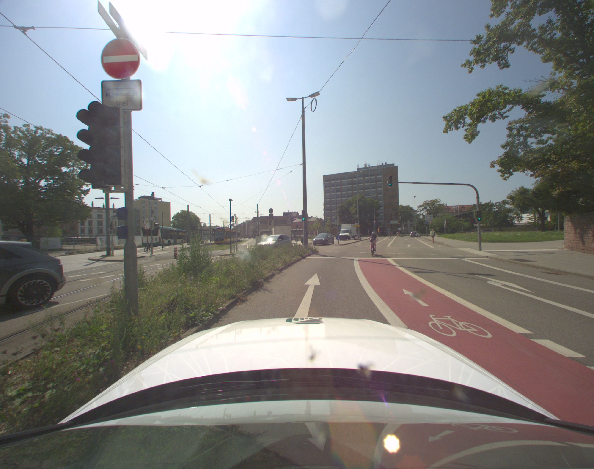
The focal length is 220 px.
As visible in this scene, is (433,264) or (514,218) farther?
(514,218)

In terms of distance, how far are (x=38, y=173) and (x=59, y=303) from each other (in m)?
53.5

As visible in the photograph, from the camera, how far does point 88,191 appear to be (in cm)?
4272

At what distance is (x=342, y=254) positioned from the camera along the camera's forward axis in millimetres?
15612

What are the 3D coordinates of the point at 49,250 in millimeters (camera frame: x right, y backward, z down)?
(-6147, -5426, 409)

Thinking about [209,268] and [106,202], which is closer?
[209,268]

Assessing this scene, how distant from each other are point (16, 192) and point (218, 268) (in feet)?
155

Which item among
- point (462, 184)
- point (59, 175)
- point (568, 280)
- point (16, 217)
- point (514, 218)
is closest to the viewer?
point (568, 280)

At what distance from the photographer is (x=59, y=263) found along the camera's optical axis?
5.49 m

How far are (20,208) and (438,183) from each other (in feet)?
184

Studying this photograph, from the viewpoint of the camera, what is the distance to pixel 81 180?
149 ft

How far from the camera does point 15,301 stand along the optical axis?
4.85 meters

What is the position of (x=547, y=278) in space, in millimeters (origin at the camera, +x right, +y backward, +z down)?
(8195, -7393, 1479)

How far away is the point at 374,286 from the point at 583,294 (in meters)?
4.90

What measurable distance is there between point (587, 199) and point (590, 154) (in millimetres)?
2499

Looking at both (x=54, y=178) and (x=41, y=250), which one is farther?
(x=54, y=178)

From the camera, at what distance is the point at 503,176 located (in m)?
12.0

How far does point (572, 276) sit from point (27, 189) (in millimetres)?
60123

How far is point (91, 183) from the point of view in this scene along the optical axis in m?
46.1

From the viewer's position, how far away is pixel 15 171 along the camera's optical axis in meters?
30.0

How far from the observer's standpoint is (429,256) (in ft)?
46.7

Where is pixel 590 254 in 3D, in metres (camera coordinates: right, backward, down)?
(15.56, -11.95, 1.13)

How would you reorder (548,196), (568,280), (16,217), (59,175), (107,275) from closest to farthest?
(568,280) < (107,275) < (548,196) < (16,217) < (59,175)
